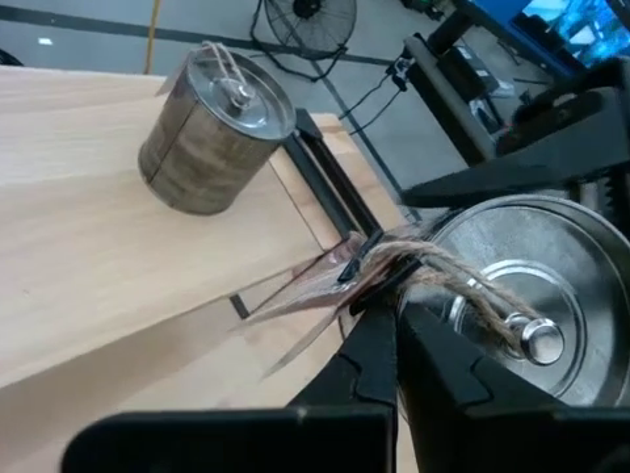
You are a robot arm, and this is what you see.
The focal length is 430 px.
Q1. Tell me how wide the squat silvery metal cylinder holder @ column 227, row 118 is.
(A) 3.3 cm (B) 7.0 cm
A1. (B)

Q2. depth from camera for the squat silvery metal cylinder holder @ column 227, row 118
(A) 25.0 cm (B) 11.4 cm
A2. (A)

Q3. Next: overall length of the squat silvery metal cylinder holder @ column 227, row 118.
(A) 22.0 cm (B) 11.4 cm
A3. (B)

